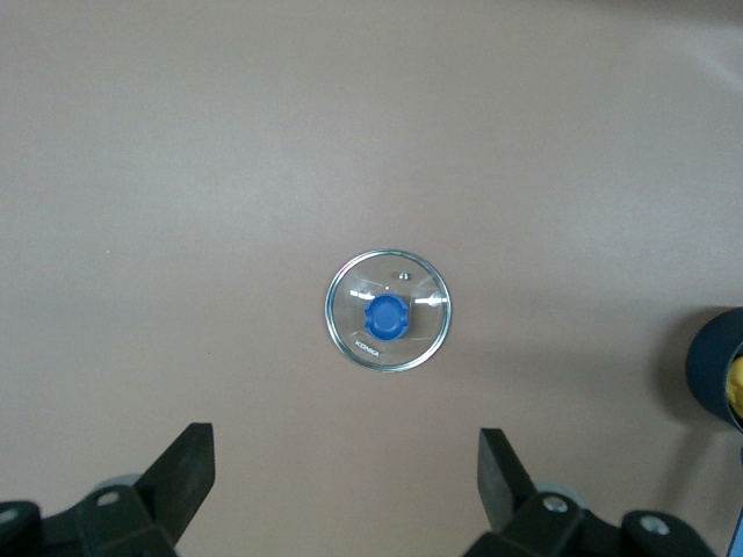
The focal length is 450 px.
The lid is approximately 0.17 m in width.
